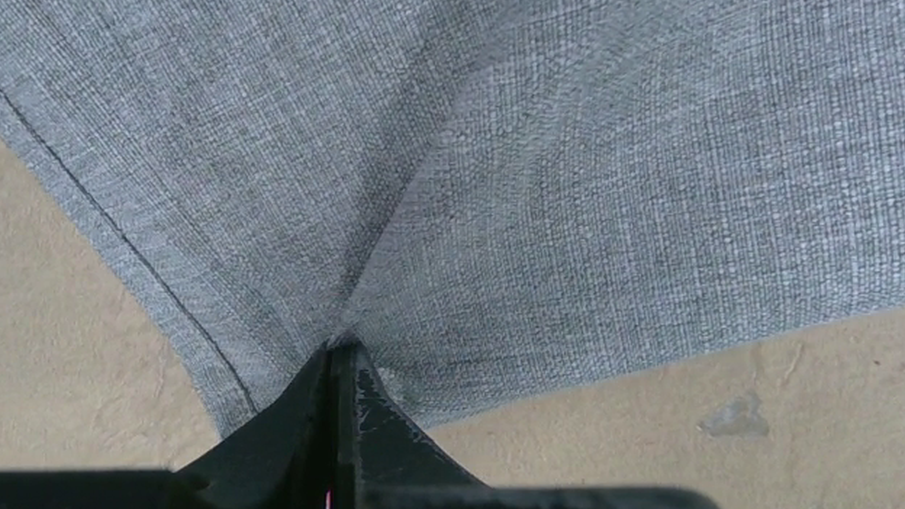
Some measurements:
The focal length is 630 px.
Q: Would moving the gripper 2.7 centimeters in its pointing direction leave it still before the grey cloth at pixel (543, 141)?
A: no
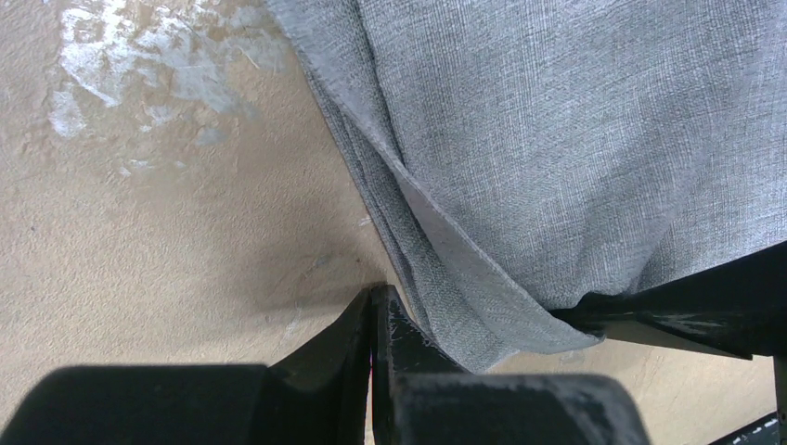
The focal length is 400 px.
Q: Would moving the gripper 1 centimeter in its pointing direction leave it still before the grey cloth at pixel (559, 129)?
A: yes
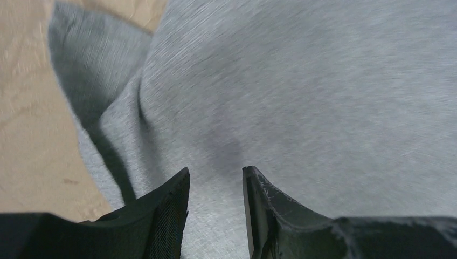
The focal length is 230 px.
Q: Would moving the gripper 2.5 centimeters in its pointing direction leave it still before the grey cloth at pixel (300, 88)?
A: yes
